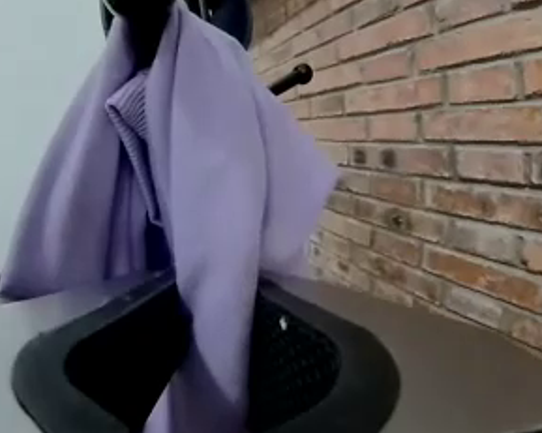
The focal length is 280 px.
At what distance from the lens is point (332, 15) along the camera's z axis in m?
0.537

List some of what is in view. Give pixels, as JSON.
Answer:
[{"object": "garment", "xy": [197, 199]}]

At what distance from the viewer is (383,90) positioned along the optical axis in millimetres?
505

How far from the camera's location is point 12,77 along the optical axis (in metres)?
0.664

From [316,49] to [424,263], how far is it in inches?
20.70

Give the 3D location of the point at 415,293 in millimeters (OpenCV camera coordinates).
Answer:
(282, 158, 566)

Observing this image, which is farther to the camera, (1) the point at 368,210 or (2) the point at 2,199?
(2) the point at 2,199

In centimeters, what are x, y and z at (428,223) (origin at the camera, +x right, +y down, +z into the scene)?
(28.0, 2.3, 50.6)

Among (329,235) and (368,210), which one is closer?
(368,210)

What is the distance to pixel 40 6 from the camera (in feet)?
2.055

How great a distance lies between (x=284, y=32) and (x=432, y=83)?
47.6cm

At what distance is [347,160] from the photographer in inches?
25.38

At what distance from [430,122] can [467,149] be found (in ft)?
0.253

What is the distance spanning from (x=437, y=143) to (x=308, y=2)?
0.461 meters

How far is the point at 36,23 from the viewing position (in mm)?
643

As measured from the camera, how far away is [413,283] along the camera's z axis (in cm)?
56.7

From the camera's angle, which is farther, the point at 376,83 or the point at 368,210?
the point at 368,210

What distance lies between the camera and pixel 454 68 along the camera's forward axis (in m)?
0.376
